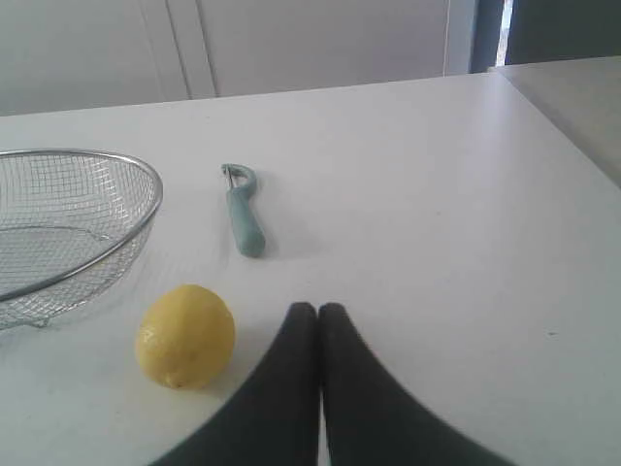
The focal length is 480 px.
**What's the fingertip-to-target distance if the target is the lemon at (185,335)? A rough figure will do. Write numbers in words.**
Eighteen centimetres

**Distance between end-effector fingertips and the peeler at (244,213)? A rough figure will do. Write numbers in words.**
Thirty-three centimetres

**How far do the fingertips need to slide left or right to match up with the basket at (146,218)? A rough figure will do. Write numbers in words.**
Left twelve centimetres

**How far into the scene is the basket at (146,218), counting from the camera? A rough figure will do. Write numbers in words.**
Thirty-five centimetres

